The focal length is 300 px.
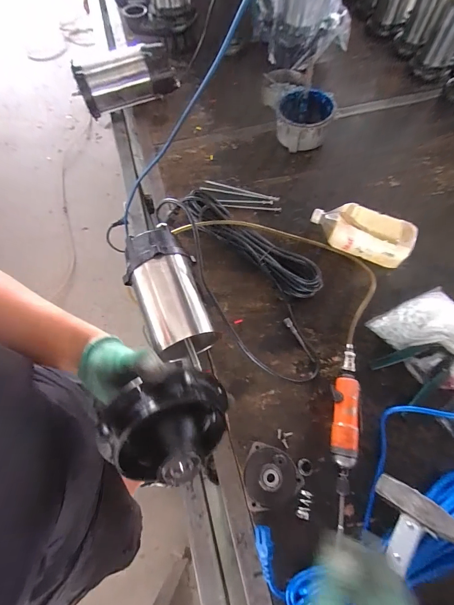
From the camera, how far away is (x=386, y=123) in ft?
2.771

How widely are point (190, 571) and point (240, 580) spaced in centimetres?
84.7

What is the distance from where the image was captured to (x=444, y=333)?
1.766ft

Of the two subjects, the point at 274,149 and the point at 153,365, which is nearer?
the point at 153,365

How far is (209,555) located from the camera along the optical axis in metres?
0.448

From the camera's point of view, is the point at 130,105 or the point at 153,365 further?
the point at 130,105

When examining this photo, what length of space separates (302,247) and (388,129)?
1.560 ft

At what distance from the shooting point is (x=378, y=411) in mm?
538

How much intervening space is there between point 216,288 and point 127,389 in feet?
1.254

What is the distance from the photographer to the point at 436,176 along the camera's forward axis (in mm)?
770

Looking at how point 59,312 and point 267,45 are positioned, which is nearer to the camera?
point 59,312

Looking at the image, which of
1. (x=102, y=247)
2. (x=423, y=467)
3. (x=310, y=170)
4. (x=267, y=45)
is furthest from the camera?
(x=102, y=247)

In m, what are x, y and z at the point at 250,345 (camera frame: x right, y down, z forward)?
(0.047, 0.085, 0.586)

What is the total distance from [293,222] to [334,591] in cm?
65.5

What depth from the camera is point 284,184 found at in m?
0.760

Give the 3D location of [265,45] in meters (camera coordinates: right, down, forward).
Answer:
(0.134, -0.896, 1.032)

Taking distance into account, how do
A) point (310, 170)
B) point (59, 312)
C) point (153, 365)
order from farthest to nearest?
point (310, 170) > point (59, 312) > point (153, 365)

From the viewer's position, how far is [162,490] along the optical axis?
3.767 feet

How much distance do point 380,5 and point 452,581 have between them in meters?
1.574

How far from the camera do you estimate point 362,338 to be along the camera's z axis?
59.9 centimetres

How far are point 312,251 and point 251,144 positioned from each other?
0.366 m

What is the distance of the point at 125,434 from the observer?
0.970ft

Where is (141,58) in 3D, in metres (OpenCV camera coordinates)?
(-0.225, -0.647, 0.783)
